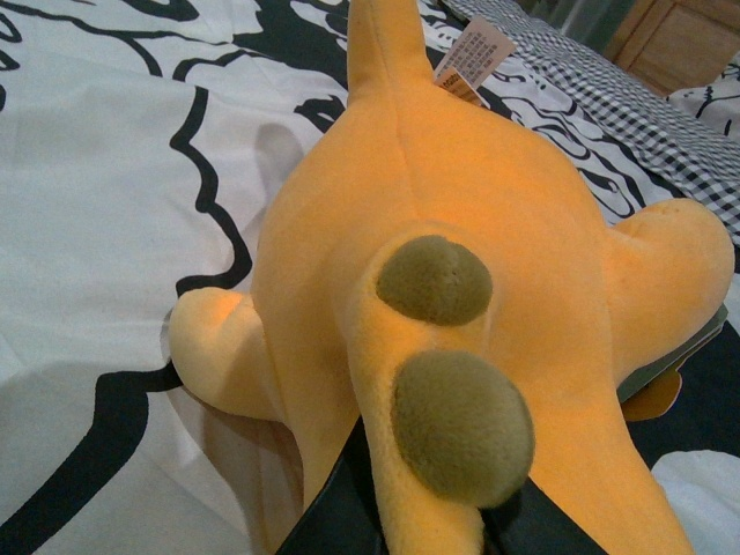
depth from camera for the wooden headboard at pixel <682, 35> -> 1466 millimetres
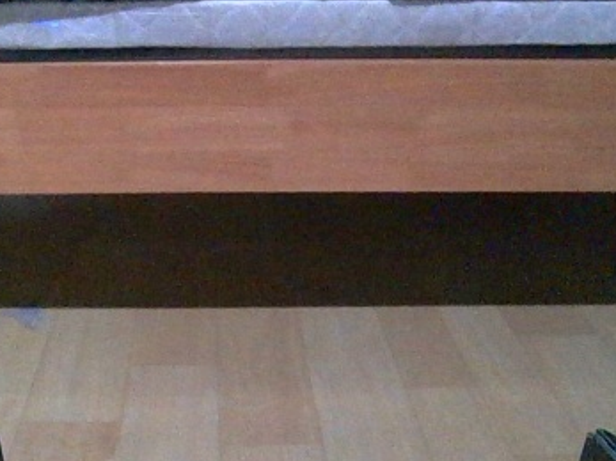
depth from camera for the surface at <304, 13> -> 875 millimetres
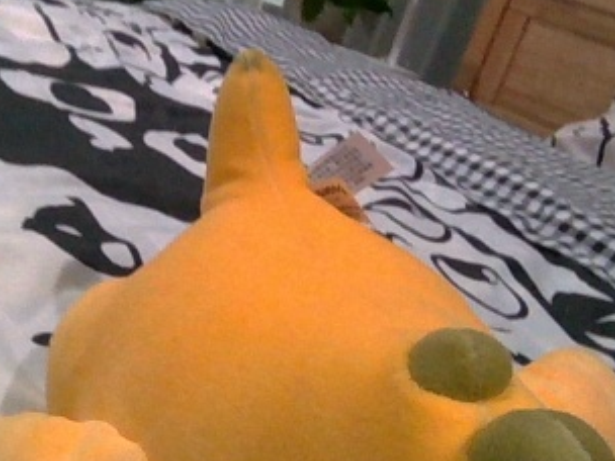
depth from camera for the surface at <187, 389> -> 185 millimetres
